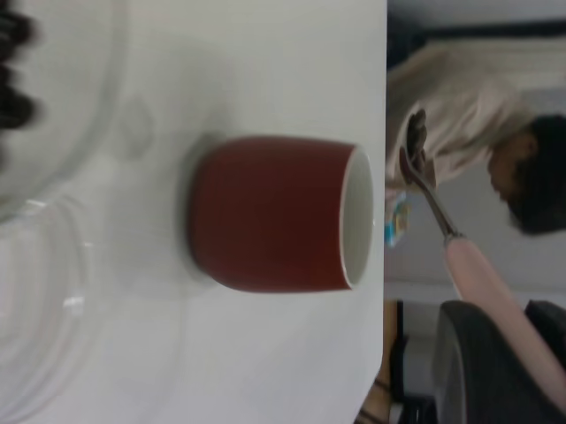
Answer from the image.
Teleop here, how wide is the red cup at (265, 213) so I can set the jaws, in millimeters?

The red cup at (265, 213): about 108 millimeters.

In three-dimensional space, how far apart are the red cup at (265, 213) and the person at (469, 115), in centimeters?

About 104.2 centimeters, straight-line.

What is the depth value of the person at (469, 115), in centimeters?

About 120.5 centimeters.

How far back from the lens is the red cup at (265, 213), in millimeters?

It's about 275 millimeters away.

